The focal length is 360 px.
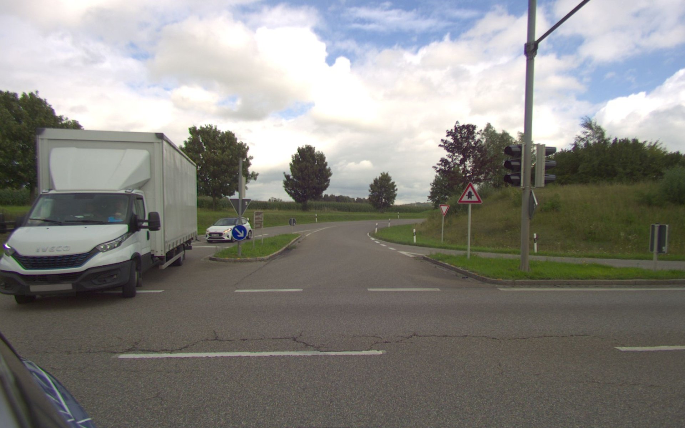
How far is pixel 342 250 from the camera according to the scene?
18.0m

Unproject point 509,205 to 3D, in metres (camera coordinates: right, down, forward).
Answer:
(13.49, -0.58, 27.92)

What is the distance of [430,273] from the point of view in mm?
10413

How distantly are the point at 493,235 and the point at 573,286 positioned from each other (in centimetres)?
1716

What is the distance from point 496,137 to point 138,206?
43.1m

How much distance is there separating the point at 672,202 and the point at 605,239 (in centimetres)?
546

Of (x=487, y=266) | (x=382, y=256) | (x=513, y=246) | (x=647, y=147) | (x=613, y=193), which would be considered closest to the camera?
(x=487, y=266)

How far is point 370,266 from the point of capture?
1183cm

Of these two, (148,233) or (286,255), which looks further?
(286,255)

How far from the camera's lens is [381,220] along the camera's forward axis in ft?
188

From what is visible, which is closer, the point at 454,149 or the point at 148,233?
the point at 148,233

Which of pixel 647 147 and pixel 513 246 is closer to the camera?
pixel 513 246

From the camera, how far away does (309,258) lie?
1448 cm

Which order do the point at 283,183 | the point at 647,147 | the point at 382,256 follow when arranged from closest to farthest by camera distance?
the point at 382,256
the point at 647,147
the point at 283,183

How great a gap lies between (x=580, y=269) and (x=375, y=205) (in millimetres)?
61232

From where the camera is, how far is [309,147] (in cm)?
5792

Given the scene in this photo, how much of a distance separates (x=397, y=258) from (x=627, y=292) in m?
7.97

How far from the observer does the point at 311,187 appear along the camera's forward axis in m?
57.0

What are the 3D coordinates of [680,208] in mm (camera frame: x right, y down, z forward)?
(20296, -265, 21034)

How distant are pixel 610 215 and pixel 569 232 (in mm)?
2852

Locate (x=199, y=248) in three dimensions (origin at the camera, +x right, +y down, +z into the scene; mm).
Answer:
(-7095, 1796, 18422)

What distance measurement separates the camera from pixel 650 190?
2393 cm

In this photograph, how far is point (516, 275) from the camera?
28.8 ft
